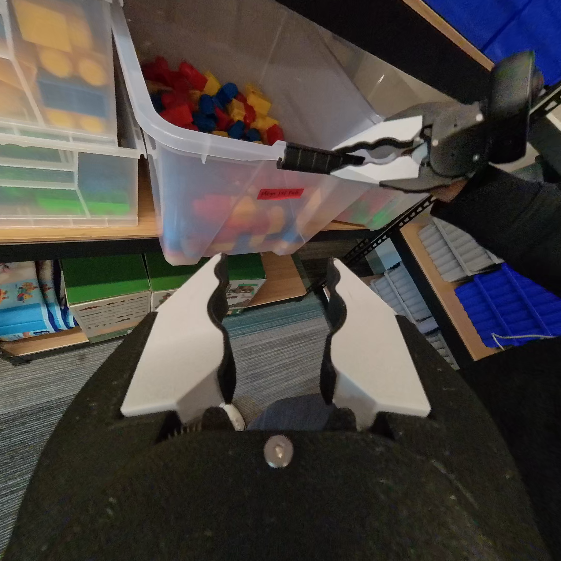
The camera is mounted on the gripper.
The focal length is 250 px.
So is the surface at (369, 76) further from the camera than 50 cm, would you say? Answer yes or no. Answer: yes
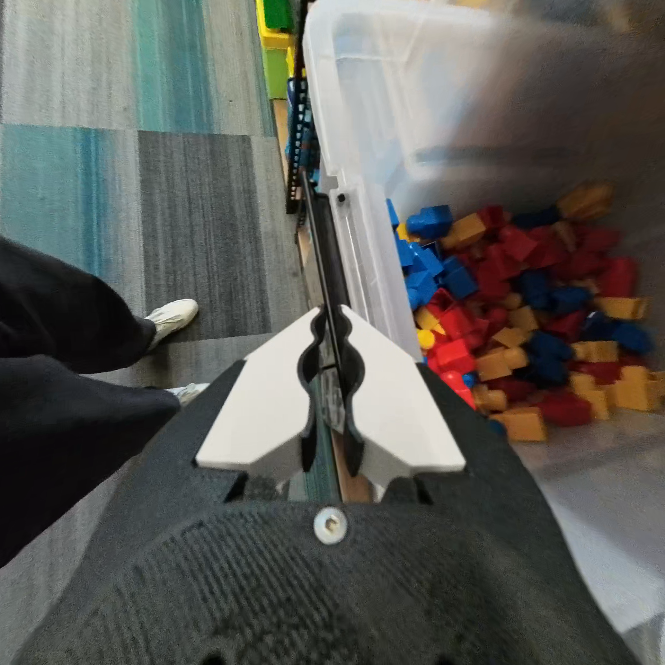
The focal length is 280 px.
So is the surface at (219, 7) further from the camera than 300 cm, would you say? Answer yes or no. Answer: no
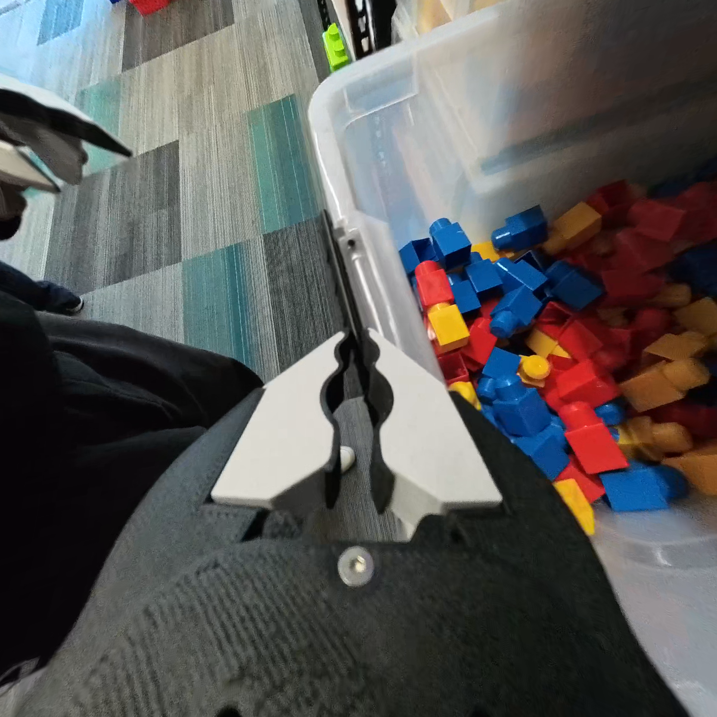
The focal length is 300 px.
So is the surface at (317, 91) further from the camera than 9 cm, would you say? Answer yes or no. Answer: yes
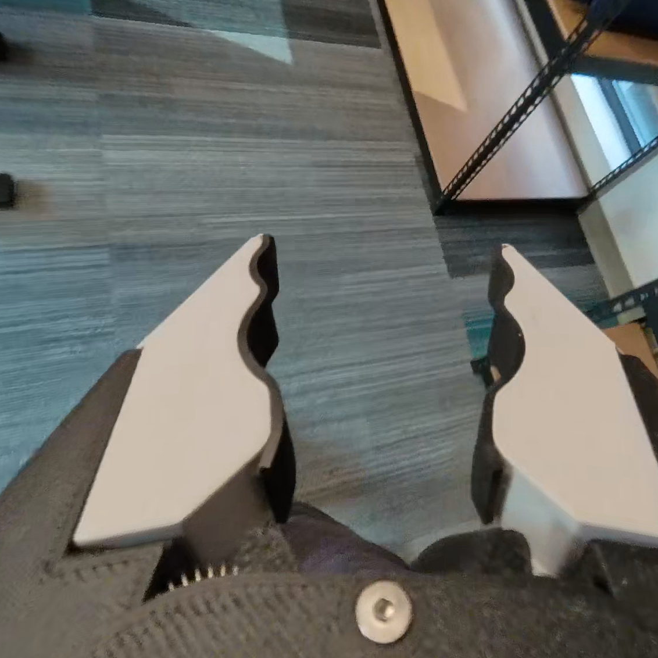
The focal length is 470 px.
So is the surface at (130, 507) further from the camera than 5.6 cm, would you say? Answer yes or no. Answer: yes
